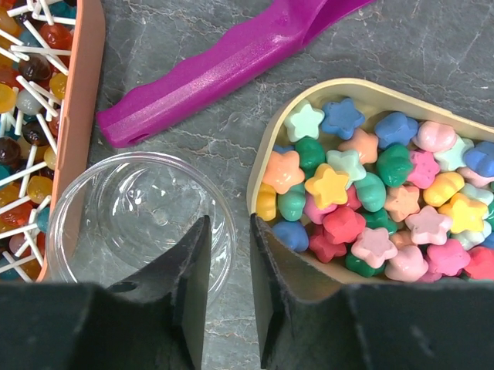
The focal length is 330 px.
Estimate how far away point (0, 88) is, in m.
0.15
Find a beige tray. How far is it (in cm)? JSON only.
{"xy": [379, 100], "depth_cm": 17.6}
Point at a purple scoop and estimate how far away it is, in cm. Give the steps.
Location: (265, 38)
Edges: (220, 39), (247, 82)
Span in pixels = √((247 − 220)² + (82 − 39)²) = 51 px
Physical span ≈ 2.5 cm
Depth = focal length × physical span / span in pixels = 330 × 2.5 / 51 = 16.2 cm
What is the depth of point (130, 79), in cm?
19.2
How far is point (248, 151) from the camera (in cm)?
20.3
